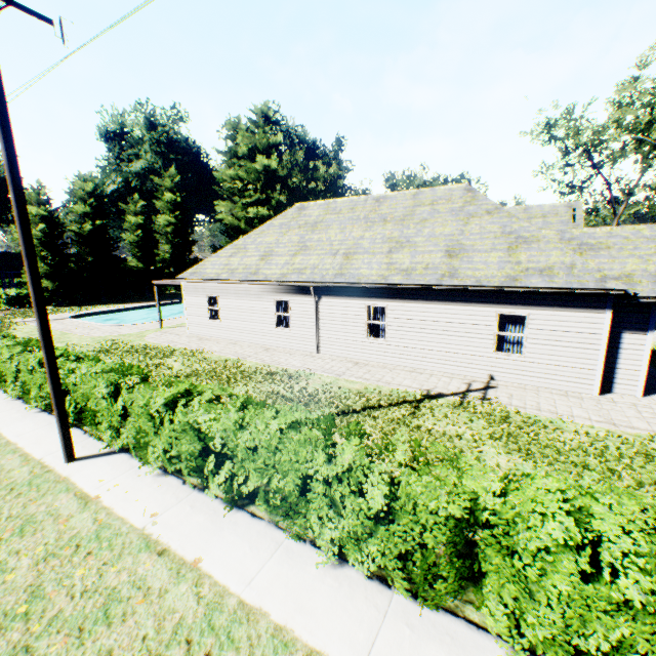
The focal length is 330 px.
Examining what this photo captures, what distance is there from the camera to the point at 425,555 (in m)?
3.94

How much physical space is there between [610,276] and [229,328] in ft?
55.0

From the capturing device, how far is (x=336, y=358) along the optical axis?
1499 centimetres

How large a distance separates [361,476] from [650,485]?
628 centimetres

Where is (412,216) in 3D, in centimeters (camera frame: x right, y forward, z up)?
(400, 1553, 527)

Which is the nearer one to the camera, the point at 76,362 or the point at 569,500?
the point at 569,500

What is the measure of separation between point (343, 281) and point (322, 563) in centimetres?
1086

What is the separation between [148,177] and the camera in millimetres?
44938

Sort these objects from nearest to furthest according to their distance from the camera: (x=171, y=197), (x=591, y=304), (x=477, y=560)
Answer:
(x=477, y=560)
(x=591, y=304)
(x=171, y=197)

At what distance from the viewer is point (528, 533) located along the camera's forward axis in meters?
3.42

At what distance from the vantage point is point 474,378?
12203mm

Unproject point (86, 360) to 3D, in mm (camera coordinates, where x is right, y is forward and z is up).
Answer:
(-7032, 9555, -941)

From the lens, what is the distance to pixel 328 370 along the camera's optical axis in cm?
1336

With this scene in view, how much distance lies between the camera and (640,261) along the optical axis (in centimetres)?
1029

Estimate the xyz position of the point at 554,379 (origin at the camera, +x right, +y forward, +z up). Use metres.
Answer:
(7.62, 11.05, -1.74)

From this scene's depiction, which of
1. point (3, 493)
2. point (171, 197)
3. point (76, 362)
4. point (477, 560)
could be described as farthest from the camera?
point (171, 197)

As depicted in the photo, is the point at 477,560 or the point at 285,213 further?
the point at 285,213

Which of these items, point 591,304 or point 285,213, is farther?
point 285,213

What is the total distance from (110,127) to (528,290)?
6229 centimetres

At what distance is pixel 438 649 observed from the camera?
3727 millimetres

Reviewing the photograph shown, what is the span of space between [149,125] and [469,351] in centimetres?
5406

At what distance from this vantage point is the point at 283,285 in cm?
1561

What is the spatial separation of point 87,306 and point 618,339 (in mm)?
41283
